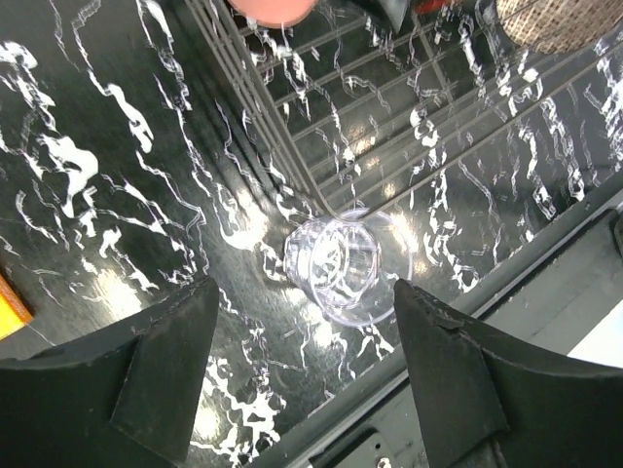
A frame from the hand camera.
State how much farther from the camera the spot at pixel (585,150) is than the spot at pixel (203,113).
17.6 cm
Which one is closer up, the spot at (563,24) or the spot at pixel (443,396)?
the spot at pixel (443,396)
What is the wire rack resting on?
The wire rack is on a dark surface with white marble-like veins.
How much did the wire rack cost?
Can't tell from the photo.
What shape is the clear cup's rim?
The clear cup's rim is round.
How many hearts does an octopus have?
Three.
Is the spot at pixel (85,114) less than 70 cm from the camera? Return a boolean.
true
